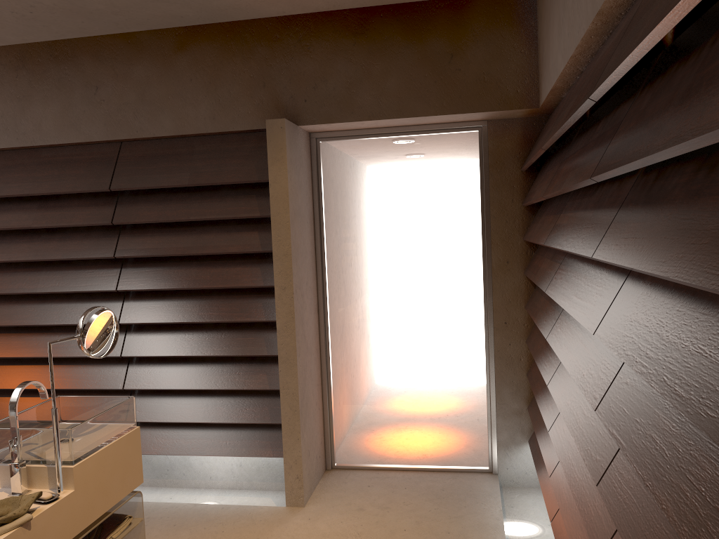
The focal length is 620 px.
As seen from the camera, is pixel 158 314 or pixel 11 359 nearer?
pixel 158 314

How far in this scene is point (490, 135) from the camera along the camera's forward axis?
3.43 meters

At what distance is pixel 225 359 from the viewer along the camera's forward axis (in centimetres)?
353

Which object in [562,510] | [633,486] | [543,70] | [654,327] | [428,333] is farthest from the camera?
[428,333]

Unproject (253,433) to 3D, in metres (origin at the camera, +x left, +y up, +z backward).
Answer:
(0.60, -0.92, -3.51)

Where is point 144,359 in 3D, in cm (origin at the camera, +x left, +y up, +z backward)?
(125, -52, -362)

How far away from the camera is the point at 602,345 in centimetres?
175

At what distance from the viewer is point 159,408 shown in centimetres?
357

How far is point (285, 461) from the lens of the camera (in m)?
3.24

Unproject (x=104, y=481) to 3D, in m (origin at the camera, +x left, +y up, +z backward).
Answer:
(0.91, -0.76, -2.23)

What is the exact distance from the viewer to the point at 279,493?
3.60 meters

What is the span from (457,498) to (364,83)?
223 cm

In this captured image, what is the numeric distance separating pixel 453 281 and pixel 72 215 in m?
2.21

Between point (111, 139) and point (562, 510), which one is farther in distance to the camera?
point (111, 139)

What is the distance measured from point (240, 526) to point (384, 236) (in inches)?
67.4

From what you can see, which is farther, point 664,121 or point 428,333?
point 428,333

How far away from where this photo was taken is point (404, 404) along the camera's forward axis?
3650 millimetres

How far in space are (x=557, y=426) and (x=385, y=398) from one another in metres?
1.39

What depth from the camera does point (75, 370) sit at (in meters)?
3.66

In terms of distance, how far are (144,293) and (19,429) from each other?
1553mm

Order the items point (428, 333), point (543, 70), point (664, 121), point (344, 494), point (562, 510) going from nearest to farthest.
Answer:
1. point (664, 121)
2. point (562, 510)
3. point (543, 70)
4. point (344, 494)
5. point (428, 333)

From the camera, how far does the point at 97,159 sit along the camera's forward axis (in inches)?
142

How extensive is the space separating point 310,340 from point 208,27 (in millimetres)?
1807
